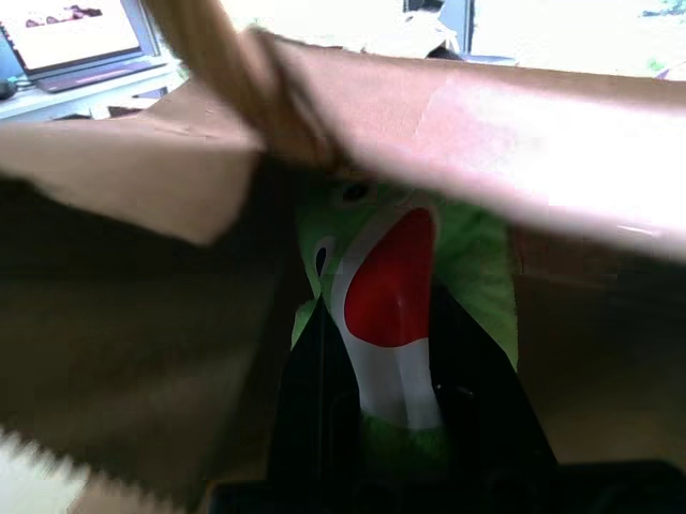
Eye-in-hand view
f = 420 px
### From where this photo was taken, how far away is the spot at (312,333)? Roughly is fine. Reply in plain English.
The camera is separated from the spot at (312,333) by 7 cm.

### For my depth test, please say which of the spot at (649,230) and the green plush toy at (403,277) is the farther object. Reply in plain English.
Comparing the spot at (649,230) with the green plush toy at (403,277), the object at greater depth is the spot at (649,230).

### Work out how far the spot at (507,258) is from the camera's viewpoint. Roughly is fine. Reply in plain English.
The range from the camera to the spot at (507,258) is 10 cm.

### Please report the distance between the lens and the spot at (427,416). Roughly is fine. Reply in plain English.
From the lens, the spot at (427,416) is about 7 cm away.

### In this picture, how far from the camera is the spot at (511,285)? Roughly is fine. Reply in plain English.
In this image, the depth of the spot at (511,285) is roughly 10 cm.

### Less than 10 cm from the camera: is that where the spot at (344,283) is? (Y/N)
Y

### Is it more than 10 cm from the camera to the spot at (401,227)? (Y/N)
N

